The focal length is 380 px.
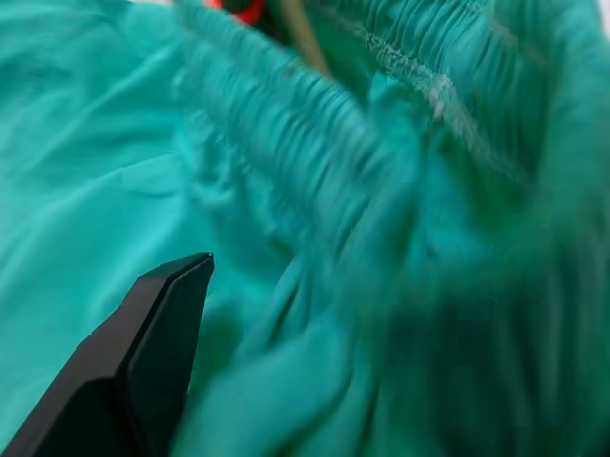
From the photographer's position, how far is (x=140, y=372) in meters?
0.06

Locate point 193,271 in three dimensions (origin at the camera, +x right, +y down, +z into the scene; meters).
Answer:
(-0.025, 0.010, 0.088)

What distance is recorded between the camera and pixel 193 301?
0.09 metres

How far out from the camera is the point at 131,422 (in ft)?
0.20

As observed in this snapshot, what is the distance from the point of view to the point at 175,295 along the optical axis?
78 millimetres

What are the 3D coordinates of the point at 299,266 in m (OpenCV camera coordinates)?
(0.000, 0.010, 0.107)

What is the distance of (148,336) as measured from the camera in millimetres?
67

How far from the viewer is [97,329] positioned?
71 millimetres

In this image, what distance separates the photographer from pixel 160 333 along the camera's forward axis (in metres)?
0.07

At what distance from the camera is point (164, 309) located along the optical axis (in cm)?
7.3

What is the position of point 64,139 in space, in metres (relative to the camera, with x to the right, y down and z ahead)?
(-0.092, -0.035, 0.144)

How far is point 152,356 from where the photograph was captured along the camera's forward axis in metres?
0.07
